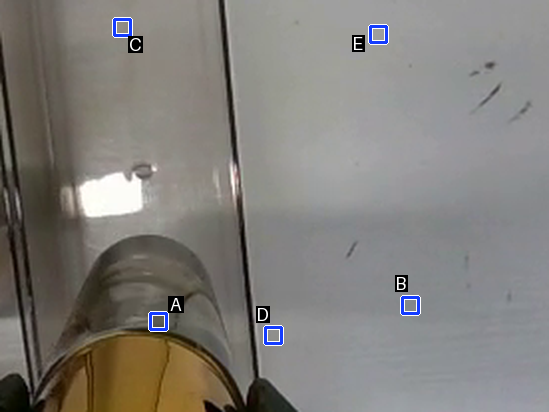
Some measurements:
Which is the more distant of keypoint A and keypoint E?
keypoint E
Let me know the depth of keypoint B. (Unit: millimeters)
333
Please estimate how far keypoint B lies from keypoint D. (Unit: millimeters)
58
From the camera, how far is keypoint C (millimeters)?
320
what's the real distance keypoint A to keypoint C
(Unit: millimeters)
202
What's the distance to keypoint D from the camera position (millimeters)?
330
